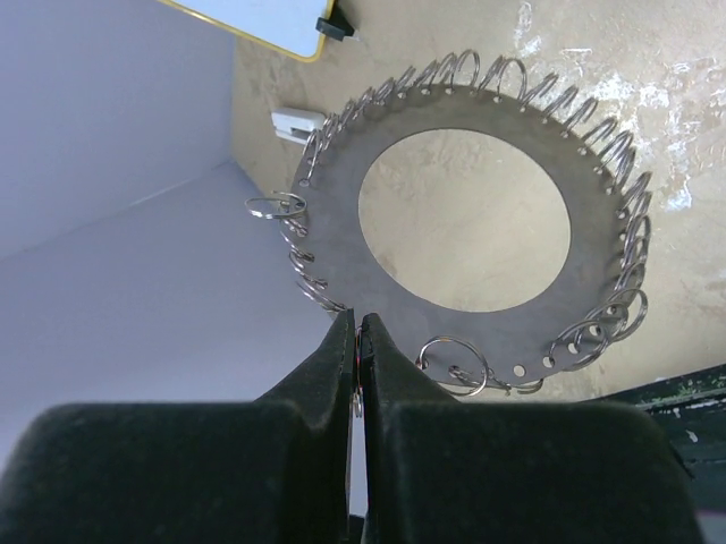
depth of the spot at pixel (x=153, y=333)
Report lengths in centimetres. It's about 73.8 cm away.
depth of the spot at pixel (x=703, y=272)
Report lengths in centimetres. It's about 35.6 cm away.
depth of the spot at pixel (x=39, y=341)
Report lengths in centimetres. It's about 68.3 cm away.
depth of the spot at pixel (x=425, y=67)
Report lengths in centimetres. It's about 44.6 cm away.
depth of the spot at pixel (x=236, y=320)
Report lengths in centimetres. It's about 78.7 cm away.
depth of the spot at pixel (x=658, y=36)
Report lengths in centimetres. It's about 29.7 cm away.
